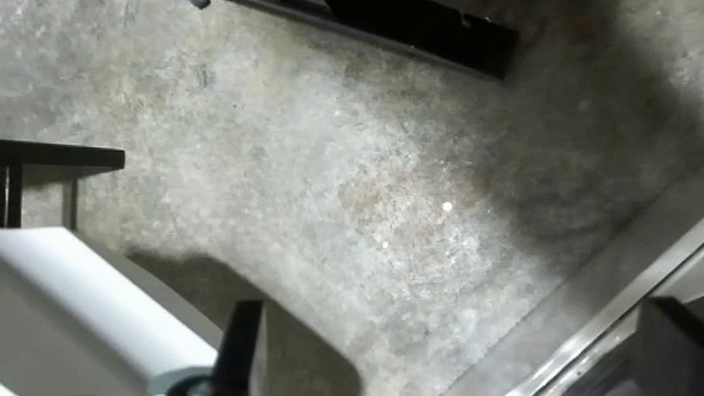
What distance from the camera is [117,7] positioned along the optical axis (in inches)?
50.68

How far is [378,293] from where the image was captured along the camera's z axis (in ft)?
3.817

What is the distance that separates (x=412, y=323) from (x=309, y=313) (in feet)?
0.585

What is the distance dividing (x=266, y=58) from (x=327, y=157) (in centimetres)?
20.8

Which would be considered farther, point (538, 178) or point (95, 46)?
point (95, 46)

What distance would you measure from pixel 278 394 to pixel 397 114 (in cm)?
52.6

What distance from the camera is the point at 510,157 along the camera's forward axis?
112.8cm

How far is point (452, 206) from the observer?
114.4cm

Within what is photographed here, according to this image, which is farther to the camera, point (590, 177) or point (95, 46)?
point (95, 46)

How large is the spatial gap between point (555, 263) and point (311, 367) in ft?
1.450

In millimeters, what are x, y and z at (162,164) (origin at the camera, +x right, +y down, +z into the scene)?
(-347, -61, 1256)

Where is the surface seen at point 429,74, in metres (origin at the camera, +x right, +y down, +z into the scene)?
(0.127, -0.204, 1.162)

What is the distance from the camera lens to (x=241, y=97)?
123.1 centimetres

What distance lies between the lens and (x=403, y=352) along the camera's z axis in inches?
45.26

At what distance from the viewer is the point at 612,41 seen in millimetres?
1101

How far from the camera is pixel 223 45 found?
1242mm

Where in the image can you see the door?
(0, 317)
